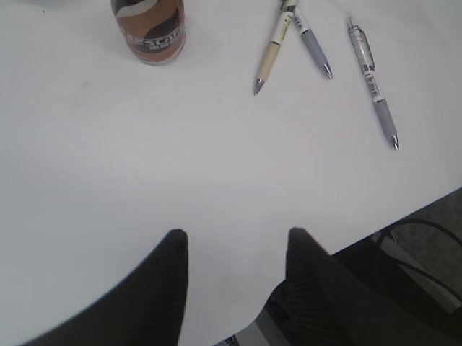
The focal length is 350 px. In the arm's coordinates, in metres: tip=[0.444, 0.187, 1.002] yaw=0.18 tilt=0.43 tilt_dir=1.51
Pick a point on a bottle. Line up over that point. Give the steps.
Bottle: pixel (151, 24)
Going straight down, the gripper lands at: (208, 203)
Gap right in the image ≈ -0.049 m
Gap up in the image ≈ 0.144 m
Image right, in the arm's axes = (cos(yaw), sin(yaw)) = (cos(0.18), sin(0.18)) = (0.984, 0.179)
Image up, in the arm's axes = (-sin(yaw), cos(yaw)) = (-0.179, 0.984)
Move = gap right × image right + gap up × image up = -0.049 × (0.984, 0.179) + 0.144 × (-0.179, 0.984) = (-0.074, 0.133) m
Target = tip + move = (0.444, 0.187) + (-0.074, 0.133) = (0.370, 0.320) m
Length of the move = √((-0.074)² + 0.133²) = 0.152 m
Lined up already (within 0.02 m)? 0.152 ≥ 0.02, so no
